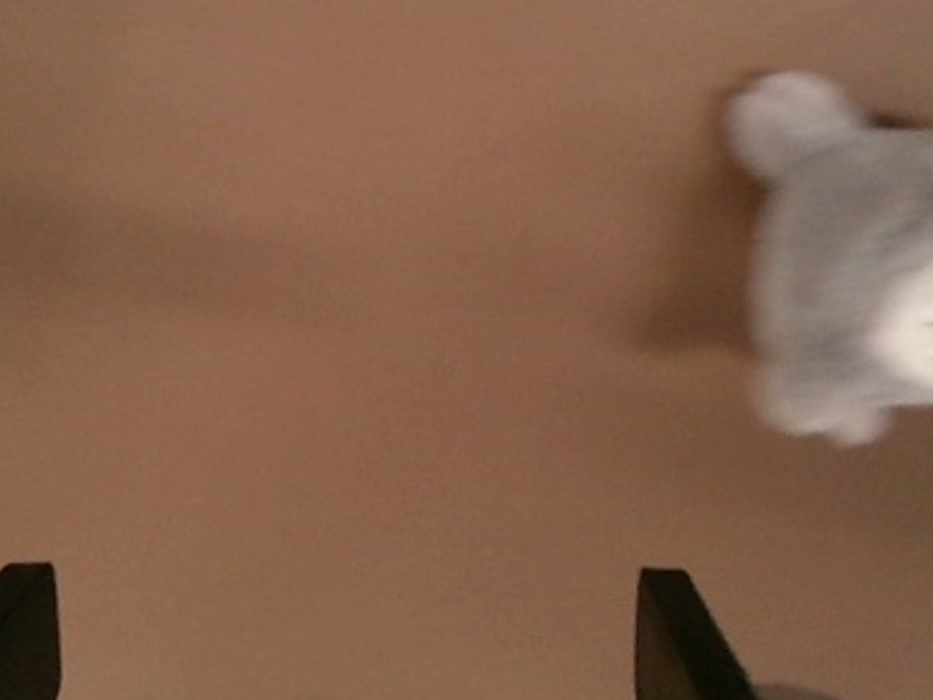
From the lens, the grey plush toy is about 258 millimeters away.
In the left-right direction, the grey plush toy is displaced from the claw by 147 millimeters right.
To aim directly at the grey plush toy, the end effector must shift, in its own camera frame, up.
